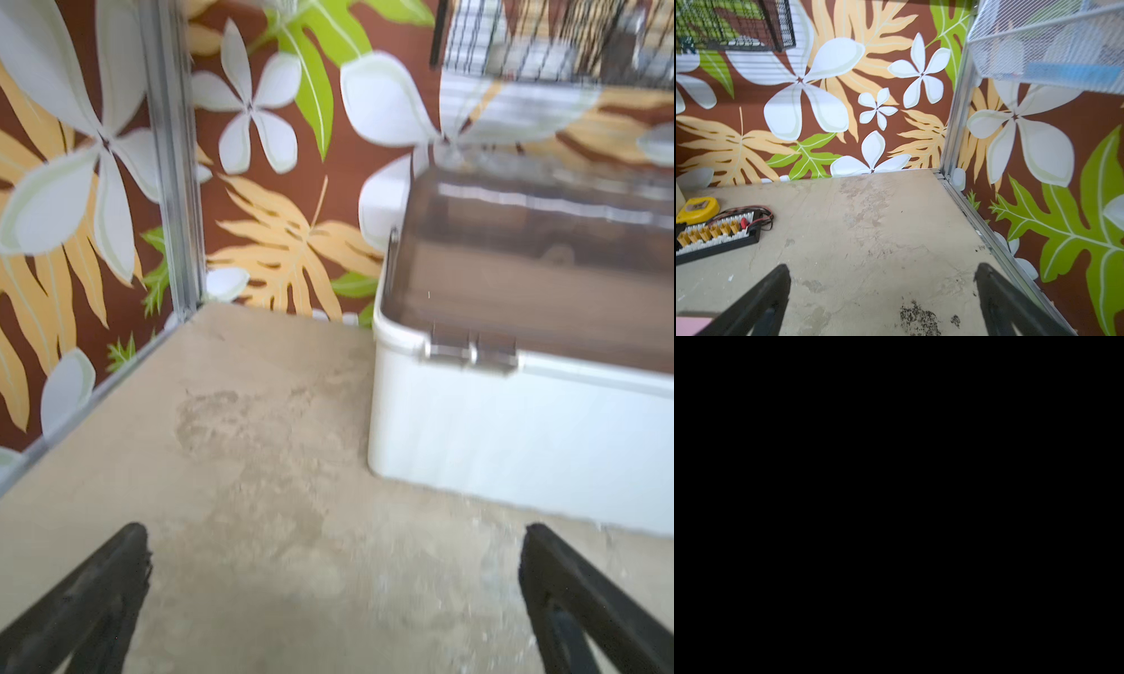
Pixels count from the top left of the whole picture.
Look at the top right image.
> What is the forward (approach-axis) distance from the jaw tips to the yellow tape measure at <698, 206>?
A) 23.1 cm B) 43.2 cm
A
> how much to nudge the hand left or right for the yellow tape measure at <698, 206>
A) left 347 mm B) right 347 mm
A
